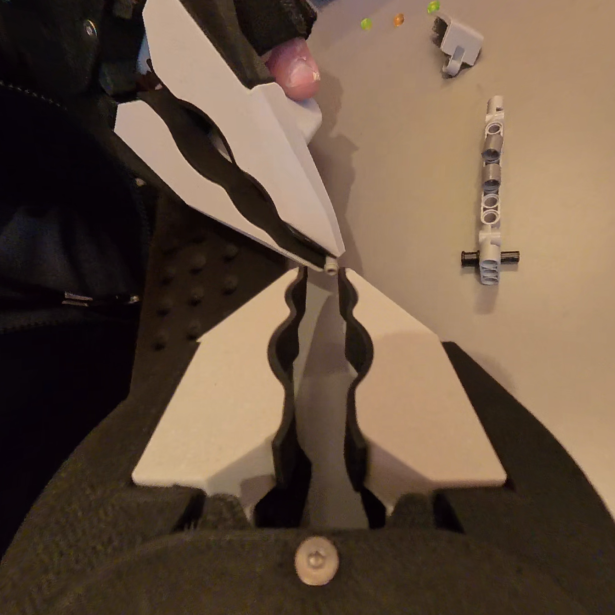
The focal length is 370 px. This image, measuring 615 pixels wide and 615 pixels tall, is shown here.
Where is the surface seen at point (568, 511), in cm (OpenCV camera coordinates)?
(4.2, 3.3, 5.8)

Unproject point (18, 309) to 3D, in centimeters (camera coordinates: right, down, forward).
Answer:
(-16.6, 0.1, 21.9)

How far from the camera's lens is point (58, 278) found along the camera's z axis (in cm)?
24.2

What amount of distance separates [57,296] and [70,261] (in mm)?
36

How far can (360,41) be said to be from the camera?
0.897 feet

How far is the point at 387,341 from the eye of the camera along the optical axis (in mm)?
94

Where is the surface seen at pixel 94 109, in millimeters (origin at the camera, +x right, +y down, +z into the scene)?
(-87, -81, 155)

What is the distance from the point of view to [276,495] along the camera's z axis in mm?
158

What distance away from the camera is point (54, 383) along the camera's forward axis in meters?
0.211

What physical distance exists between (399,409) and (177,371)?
5.0 centimetres

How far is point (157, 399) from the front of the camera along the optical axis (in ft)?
0.259

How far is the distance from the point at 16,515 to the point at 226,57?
0.821 feet

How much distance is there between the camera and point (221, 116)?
12.6 centimetres

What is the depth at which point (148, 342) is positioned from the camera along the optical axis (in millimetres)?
219

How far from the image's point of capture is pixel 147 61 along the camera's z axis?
14.5cm

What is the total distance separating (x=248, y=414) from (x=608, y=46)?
9.83 inches

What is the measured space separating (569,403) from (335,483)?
3.89 inches
